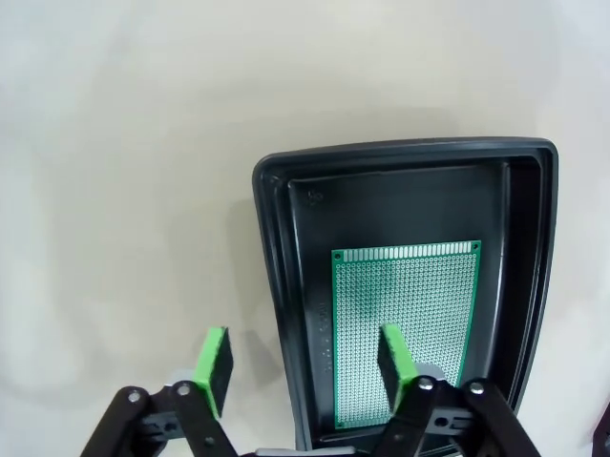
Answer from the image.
Guess how far the surface at x=317, y=313 is from the lens. In centimeters, please.

Maybe 17.1cm.

What distance separates the surface at x=183, y=24 from the camera in centimeters?

The camera is 13.5cm from the surface at x=183, y=24.

Need depth of the surface at x=377, y=286 from the camera. In centimeters, please.

The depth is 16.9cm.

Which would the camera see as farther away: the surface at x=302, y=132 or the surface at x=589, y=308?

That would be the surface at x=589, y=308.

